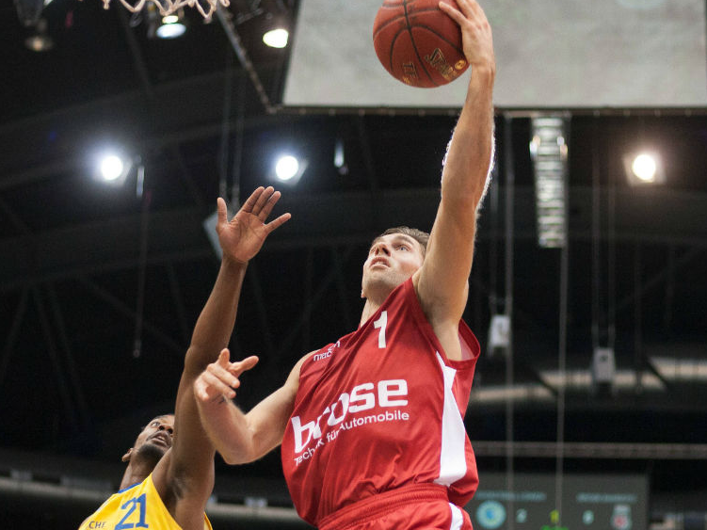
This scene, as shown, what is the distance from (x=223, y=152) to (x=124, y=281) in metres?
4.59

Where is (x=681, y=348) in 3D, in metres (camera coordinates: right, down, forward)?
(4.62, 1.18, 15.71)

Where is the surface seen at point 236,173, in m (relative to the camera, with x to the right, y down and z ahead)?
(-1.46, -1.14, 13.93)

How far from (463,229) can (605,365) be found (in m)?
12.2

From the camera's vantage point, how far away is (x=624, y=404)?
15.3 metres

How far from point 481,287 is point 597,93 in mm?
8845

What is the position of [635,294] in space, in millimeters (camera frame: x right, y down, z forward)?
(4109, 425, 16225)

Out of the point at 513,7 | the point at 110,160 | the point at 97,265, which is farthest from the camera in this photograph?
the point at 97,265

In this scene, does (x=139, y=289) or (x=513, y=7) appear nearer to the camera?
(x=513, y=7)

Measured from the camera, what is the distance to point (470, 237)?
10.3 ft

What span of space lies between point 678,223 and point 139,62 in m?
7.27

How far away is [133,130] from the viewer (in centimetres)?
1238

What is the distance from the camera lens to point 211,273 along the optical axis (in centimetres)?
1668

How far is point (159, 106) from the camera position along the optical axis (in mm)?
12416

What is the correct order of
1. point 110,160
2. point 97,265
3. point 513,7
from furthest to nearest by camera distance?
point 97,265, point 110,160, point 513,7

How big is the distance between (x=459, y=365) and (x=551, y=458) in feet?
55.3

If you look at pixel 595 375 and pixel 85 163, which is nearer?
pixel 85 163

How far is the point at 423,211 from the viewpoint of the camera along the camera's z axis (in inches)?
583

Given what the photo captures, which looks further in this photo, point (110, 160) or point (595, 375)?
point (595, 375)

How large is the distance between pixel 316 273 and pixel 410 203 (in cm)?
295

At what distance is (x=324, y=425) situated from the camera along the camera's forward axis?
129 inches

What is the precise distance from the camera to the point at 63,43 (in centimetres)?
1188

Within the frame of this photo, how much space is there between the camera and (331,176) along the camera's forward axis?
48.8 ft
